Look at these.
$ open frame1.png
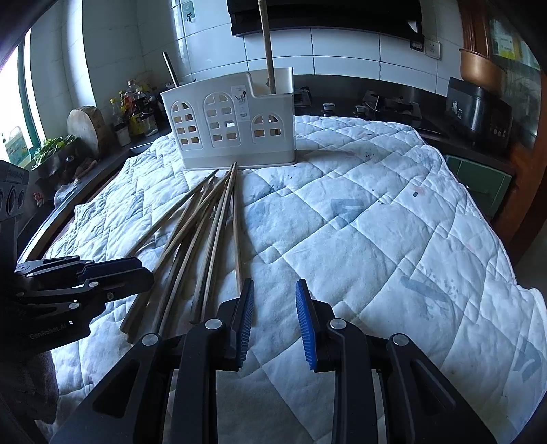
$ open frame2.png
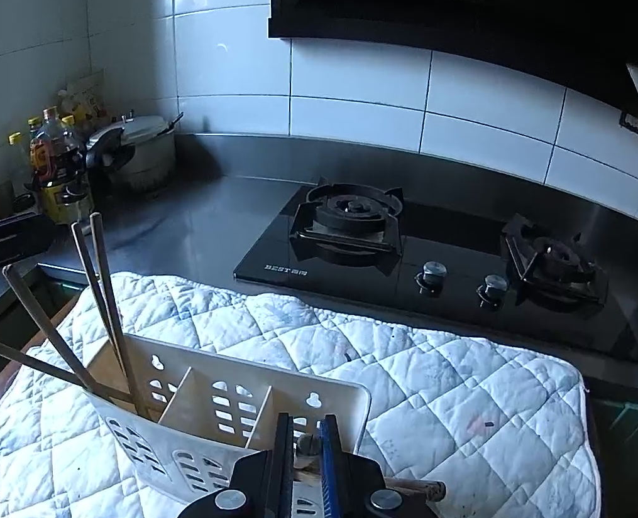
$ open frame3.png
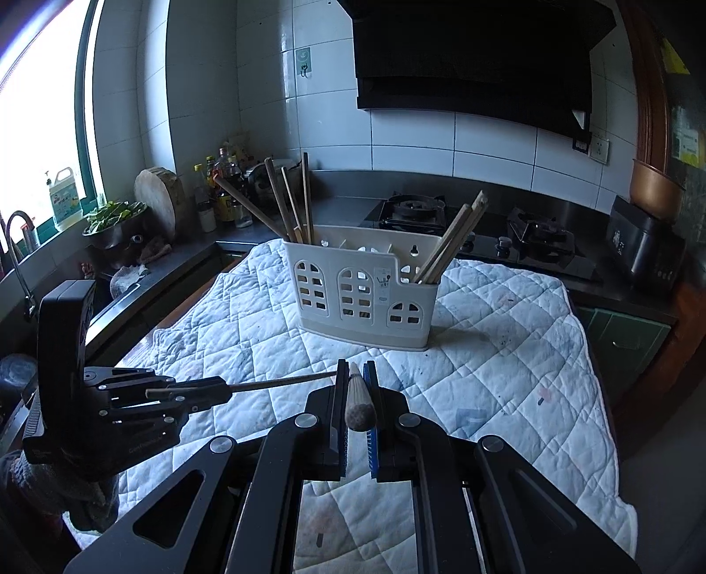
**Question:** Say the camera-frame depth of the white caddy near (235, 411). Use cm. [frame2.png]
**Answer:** The distance between the lens and the white caddy near (235, 411) is 27 centimeters.

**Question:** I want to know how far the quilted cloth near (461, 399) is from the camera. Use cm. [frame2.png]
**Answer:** The camera sees the quilted cloth near (461, 399) at a depth of 39 centimeters.

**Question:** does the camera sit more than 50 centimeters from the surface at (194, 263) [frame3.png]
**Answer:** Yes

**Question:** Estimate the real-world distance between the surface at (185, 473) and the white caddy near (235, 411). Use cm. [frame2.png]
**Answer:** The segment joining the surface at (185, 473) and the white caddy near (235, 411) has a length of 6 centimeters.

